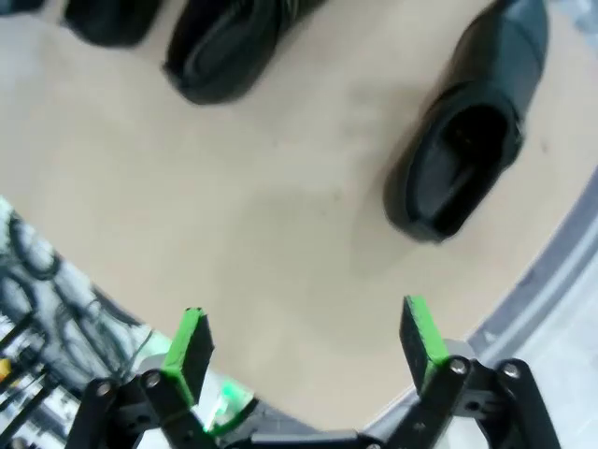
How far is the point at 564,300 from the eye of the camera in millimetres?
1155

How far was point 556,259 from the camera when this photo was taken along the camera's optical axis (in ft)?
3.888

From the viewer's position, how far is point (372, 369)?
389mm

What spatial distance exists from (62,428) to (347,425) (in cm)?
86.9

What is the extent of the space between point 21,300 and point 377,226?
88.1 cm

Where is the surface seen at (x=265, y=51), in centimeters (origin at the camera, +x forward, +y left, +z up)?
(25.0, 2.8, 15.0)

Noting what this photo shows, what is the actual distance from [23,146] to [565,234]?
5.696 feet

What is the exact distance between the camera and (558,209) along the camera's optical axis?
0.294 m

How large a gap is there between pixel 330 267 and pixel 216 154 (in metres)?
0.166

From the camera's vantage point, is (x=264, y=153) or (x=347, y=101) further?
(x=264, y=153)

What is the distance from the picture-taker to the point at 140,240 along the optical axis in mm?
378

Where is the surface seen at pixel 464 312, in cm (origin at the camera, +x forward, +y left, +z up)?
(34.8, -18.8, -8.8)

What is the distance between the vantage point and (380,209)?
326 millimetres

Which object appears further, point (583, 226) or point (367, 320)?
point (583, 226)

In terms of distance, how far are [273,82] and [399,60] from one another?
0.396ft

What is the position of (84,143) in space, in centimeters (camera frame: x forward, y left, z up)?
(34.8, 26.4, 11.2)

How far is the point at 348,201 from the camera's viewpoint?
12.91 inches

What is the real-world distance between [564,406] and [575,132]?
1.158 metres

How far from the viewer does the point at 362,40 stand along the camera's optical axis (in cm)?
27.4

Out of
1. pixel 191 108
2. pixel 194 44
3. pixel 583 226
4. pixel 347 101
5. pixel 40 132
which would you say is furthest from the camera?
pixel 583 226

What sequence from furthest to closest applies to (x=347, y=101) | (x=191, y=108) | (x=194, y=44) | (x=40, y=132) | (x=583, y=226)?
(x=583, y=226) > (x=40, y=132) > (x=191, y=108) > (x=347, y=101) > (x=194, y=44)

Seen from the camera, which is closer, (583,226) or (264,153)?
(264,153)

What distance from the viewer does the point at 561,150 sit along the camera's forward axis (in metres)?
0.274
